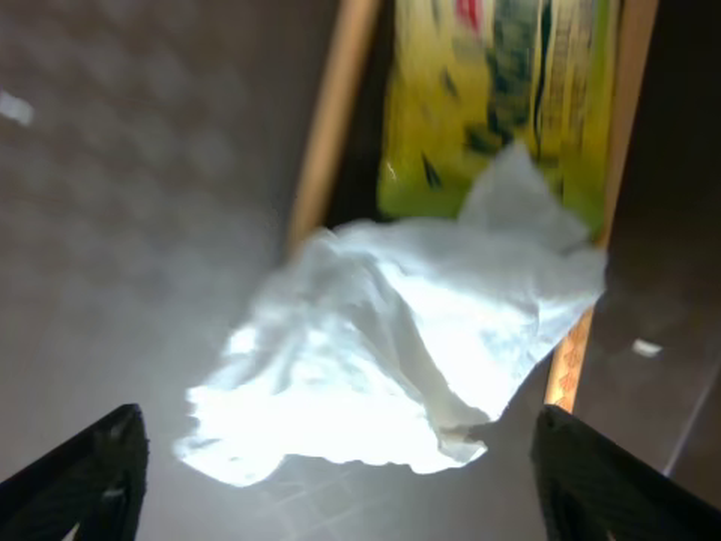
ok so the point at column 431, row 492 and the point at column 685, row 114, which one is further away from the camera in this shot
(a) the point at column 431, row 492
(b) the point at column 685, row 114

(a) the point at column 431, row 492

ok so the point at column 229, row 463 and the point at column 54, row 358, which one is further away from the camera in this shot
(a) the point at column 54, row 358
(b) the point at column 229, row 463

(a) the point at column 54, row 358

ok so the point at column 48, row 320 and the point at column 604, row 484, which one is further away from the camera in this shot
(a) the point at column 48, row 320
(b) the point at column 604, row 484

(a) the point at column 48, row 320

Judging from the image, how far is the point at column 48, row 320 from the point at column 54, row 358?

0.013 m

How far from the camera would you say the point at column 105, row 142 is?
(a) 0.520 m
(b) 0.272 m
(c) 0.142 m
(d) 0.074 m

(c) 0.142 m

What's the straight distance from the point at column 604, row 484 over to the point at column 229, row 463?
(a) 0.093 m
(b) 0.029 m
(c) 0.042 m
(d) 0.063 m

(a) 0.093 m

